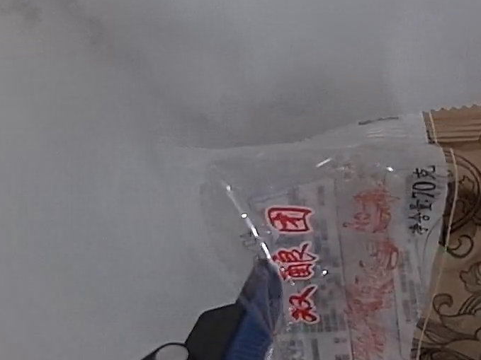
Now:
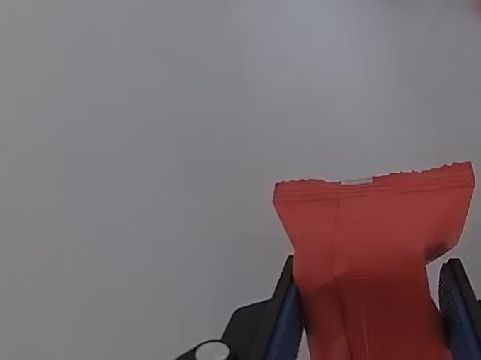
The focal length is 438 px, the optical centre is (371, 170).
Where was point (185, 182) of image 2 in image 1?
out of view
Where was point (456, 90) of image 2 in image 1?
hidden
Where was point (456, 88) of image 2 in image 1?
out of view
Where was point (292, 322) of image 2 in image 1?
on the gripper
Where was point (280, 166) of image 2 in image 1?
out of view
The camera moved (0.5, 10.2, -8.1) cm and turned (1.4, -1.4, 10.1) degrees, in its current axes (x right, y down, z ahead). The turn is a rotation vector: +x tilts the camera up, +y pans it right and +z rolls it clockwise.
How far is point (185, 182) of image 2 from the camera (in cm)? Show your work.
In image 1: out of view, so can't triangulate
Depth ≈ 18.6 cm
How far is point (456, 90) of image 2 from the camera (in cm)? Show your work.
In image 1: hidden, so can't triangulate
Depth ≈ 22.4 cm
